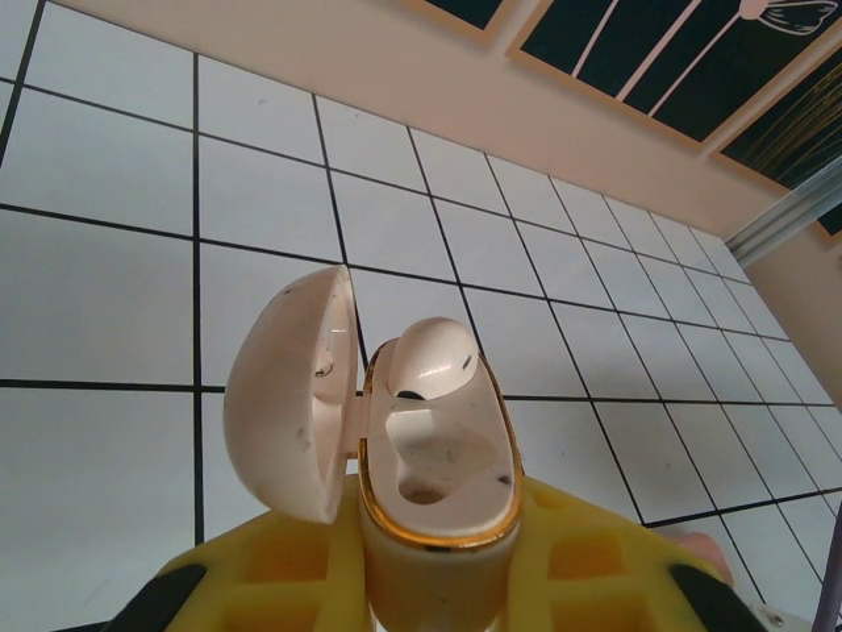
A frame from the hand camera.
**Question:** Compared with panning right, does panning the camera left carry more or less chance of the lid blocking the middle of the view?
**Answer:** more

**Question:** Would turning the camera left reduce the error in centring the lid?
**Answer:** yes

